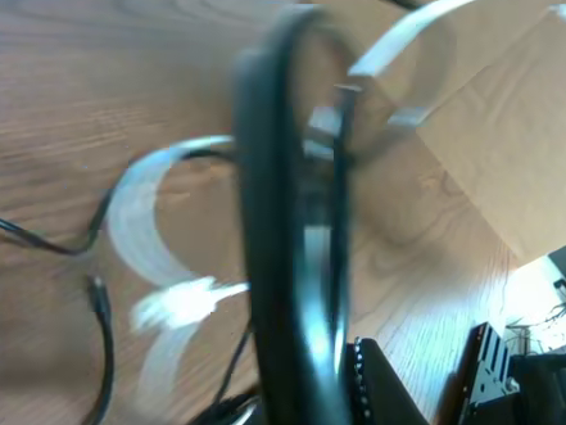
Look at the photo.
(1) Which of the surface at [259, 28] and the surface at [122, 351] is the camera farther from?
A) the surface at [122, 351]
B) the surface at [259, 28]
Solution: B) the surface at [259, 28]
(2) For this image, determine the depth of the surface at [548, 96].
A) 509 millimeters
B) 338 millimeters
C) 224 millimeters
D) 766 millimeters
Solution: D) 766 millimeters
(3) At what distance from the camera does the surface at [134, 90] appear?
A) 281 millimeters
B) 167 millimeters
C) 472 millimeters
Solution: C) 472 millimeters
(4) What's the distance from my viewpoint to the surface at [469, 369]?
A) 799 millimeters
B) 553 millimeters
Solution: B) 553 millimeters
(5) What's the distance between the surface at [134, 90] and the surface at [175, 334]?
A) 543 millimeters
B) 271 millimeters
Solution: B) 271 millimeters
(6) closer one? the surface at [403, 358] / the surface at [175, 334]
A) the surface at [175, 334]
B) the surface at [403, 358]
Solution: A) the surface at [175, 334]
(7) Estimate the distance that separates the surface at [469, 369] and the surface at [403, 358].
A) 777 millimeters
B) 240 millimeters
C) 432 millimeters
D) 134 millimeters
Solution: D) 134 millimeters
